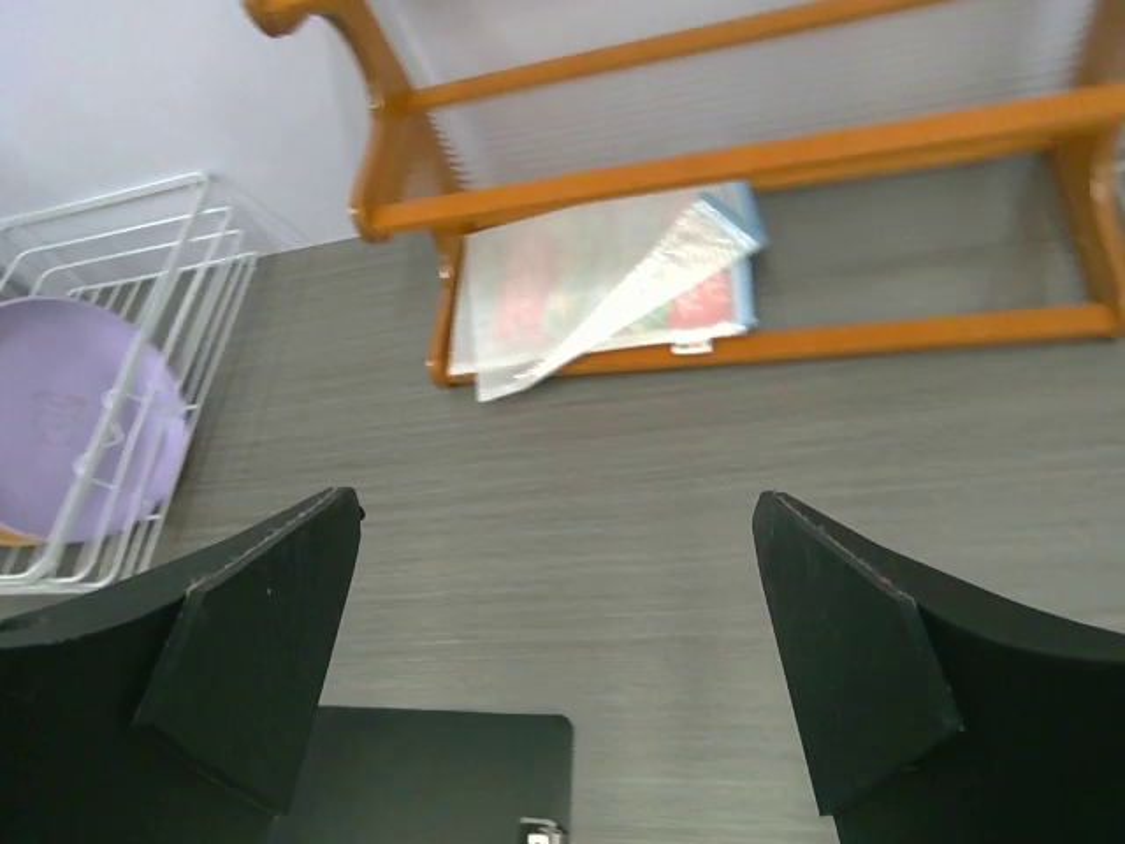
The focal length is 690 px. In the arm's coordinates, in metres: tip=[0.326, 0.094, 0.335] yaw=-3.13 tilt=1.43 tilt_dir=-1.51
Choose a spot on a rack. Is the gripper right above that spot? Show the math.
Rack: at (412, 189)
Where the gripper would land: (726, 719)
Error right in the image ≈ -0.176 m
Error up in the image ≈ 0.360 m
Image right, in the arm's axes = (cos(yaw), sin(yaw)) = (cos(-3.13), sin(-3.13)) = (-1.000, -0.012)
Image up, in the arm's axes = (-sin(yaw), cos(yaw)) = (0.012, -1.000)
Move = error right × image right + error up × image up = -0.176 × (-1.000, -0.012) + 0.360 × (0.012, -1.000) = (0.180, -0.358) m
Target = tip + move = (0.326, 0.094) + (0.180, -0.358) = (0.506, -0.264) m
Distance to move = √(0.180² + (-0.358)²) = 0.401 m
Lined up (within 0.02 m)? 0.401 ≥ 0.02, so no
